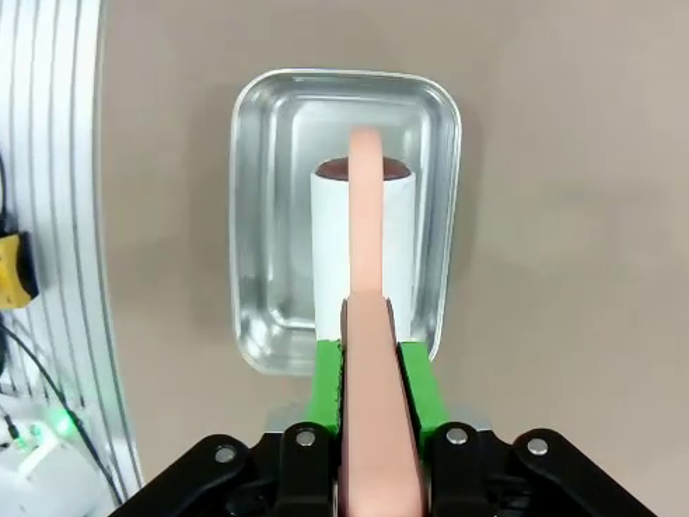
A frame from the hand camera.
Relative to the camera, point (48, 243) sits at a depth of 51.9 cm.
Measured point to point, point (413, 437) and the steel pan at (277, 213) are 25.3 cm apart.
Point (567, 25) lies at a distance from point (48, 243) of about 56.1 cm.
